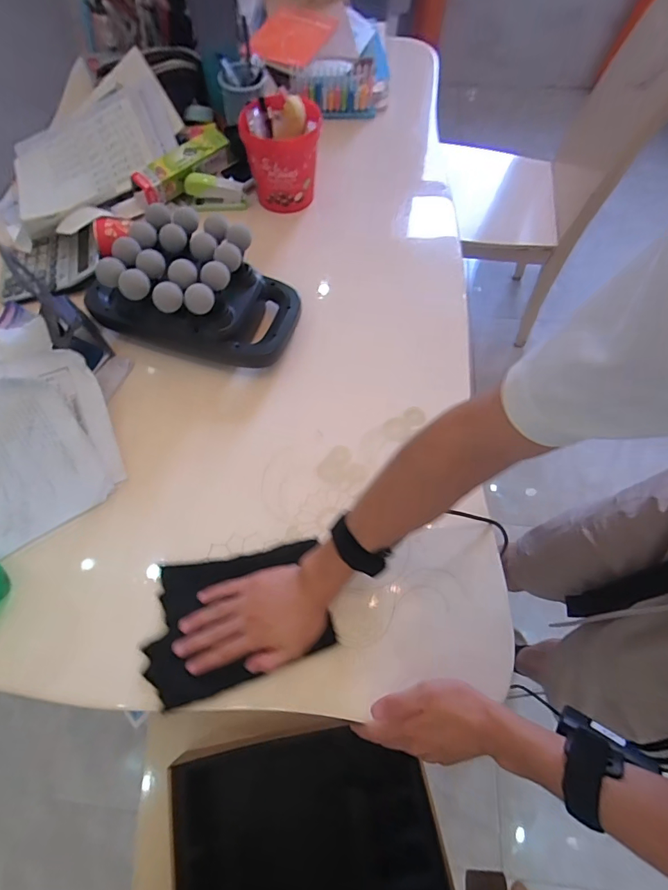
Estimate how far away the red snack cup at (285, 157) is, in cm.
70.2
